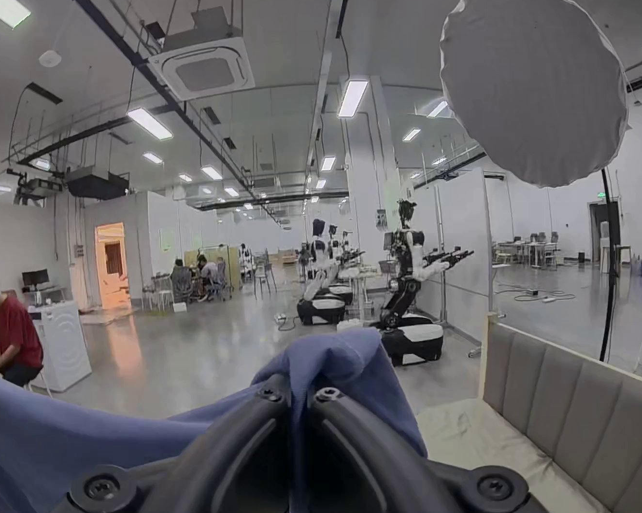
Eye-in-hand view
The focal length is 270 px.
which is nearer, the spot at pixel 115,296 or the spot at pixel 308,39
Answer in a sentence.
The nearer one is the spot at pixel 308,39.
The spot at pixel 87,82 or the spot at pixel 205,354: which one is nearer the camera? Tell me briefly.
the spot at pixel 205,354
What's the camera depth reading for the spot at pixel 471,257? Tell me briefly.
Somewhere near 2.66 m.
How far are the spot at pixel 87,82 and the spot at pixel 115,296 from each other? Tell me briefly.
Just about 5.77 m.
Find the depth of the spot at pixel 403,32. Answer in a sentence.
It's roughly 4.16 m from the lens.
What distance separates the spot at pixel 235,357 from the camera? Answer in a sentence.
The depth is 3.03 m.
